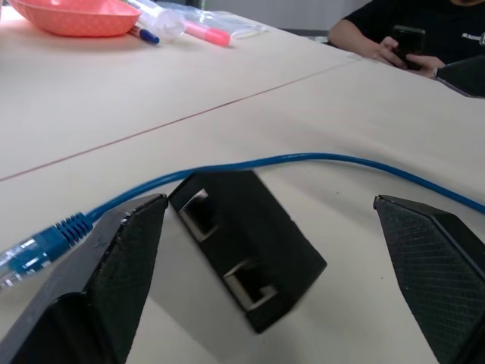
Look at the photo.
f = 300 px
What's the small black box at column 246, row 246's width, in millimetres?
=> Around 34 millimetres
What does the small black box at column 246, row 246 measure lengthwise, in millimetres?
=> Around 58 millimetres
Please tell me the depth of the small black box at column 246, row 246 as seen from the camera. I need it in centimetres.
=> Around 10.4 centimetres
